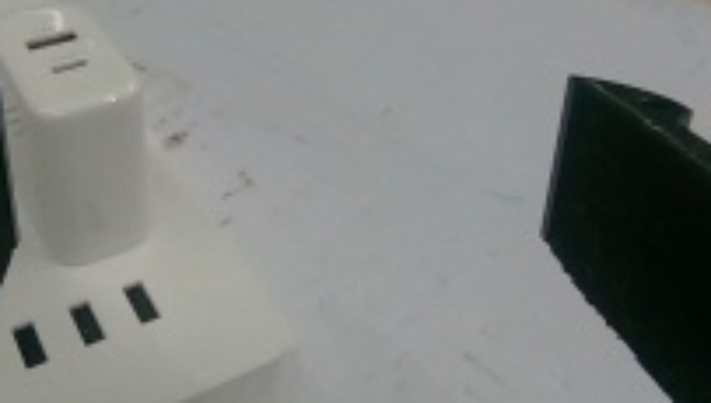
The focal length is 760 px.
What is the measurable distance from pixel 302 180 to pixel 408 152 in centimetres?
4.4

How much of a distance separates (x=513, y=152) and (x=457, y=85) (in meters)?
0.04

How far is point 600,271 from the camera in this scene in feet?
0.35

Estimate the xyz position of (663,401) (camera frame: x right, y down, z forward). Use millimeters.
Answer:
(81, 53, 224)

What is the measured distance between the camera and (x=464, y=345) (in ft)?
0.74

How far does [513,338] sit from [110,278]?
0.12 metres

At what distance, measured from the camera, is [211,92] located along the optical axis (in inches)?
11.59

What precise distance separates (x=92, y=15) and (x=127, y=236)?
0.572ft

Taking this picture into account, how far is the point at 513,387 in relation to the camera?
0.22 metres

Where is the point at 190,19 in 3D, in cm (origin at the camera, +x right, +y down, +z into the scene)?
(-7.4, -8.2, 33.3)

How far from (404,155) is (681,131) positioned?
0.19 meters

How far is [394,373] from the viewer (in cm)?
21.5

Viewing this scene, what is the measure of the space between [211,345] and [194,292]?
0.052ft

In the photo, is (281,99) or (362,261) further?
(281,99)

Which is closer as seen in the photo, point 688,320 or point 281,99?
point 688,320

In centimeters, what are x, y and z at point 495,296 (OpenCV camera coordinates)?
(4.1, 2.8, 24.2)

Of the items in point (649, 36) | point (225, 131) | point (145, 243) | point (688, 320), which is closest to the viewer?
point (688, 320)

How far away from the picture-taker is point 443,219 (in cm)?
26.3

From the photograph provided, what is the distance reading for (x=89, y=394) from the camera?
0.16 m

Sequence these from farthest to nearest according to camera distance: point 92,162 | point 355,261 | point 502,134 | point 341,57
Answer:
1. point 341,57
2. point 502,134
3. point 355,261
4. point 92,162

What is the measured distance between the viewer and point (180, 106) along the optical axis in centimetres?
28.5

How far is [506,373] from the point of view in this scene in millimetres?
221

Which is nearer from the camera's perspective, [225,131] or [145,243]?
[145,243]
